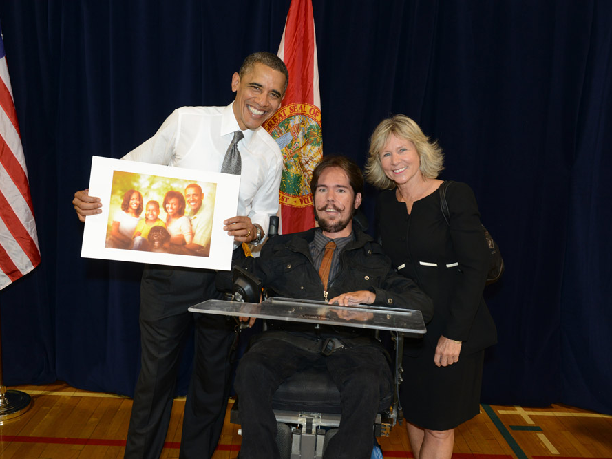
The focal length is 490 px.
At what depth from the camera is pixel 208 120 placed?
2592mm

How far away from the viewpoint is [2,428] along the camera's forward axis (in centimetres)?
324

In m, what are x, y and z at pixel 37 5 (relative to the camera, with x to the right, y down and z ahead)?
(-1.96, -1.64, 3.60)

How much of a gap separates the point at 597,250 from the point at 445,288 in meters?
2.09

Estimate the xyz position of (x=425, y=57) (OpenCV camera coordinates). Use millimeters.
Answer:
(868, -1254, 3566)

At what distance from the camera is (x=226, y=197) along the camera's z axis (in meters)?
2.34

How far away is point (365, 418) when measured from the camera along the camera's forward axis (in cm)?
197

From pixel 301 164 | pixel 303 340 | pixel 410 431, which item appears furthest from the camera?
pixel 301 164

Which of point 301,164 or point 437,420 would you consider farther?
point 301,164

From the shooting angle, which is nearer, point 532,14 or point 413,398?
point 413,398

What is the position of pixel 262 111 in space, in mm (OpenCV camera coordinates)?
(-228, -618, 2576)

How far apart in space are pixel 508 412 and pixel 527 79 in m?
2.53

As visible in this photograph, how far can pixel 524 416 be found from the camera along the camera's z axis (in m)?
3.71

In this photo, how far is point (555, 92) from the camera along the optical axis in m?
3.61

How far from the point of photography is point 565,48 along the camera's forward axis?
3612 mm

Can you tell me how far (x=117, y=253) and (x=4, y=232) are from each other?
157cm

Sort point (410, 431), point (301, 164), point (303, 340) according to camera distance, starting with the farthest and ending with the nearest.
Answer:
1. point (301, 164)
2. point (410, 431)
3. point (303, 340)

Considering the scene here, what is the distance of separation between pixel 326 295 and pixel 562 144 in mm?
2390

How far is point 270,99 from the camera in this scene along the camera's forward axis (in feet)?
8.44

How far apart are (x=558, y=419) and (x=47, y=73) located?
464cm

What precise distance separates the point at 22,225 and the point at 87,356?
1175 mm

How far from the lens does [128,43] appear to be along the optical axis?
3647mm

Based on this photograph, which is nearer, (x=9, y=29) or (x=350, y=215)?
(x=350, y=215)
